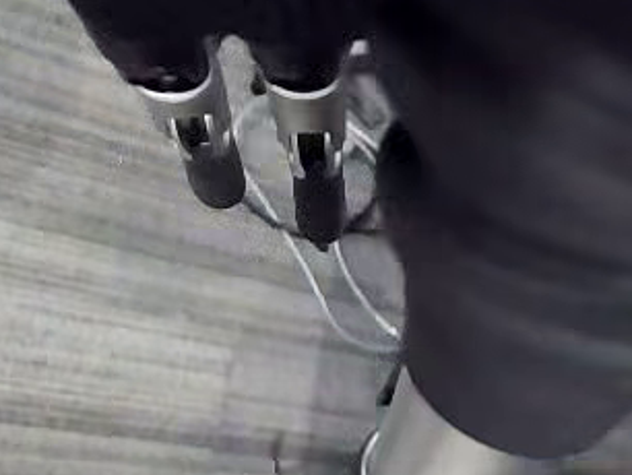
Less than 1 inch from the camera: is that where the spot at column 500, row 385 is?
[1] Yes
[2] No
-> [2] No
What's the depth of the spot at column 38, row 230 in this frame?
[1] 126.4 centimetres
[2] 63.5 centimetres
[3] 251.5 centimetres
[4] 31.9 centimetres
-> [2] 63.5 centimetres
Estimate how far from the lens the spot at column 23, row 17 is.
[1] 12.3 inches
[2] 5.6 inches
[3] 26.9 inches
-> [3] 26.9 inches
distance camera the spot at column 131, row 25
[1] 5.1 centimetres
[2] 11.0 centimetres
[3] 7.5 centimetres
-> [3] 7.5 centimetres
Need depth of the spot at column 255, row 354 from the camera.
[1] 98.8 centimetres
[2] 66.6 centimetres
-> [2] 66.6 centimetres
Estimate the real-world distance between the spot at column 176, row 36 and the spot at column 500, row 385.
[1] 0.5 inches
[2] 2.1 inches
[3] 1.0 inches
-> [2] 2.1 inches
